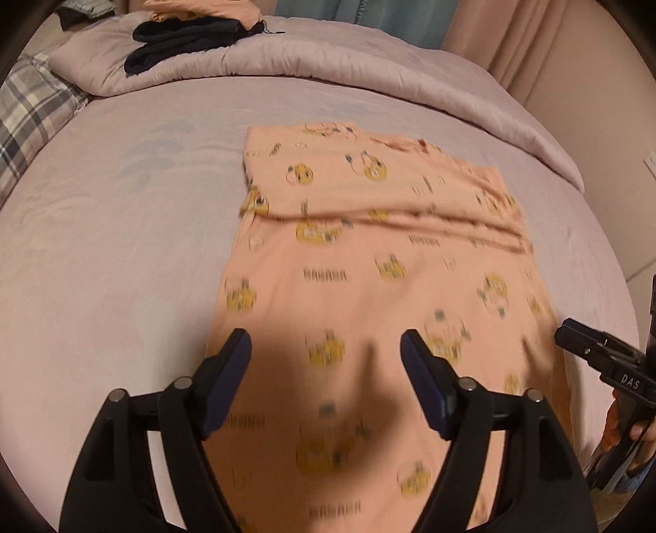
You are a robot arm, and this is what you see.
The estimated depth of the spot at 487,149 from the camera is 37.0 centimeters.
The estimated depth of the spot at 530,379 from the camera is 16.3 centimeters.
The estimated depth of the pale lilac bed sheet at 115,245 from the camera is 14.8 centimeters.
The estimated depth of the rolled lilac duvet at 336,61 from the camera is 32.0 centimeters.
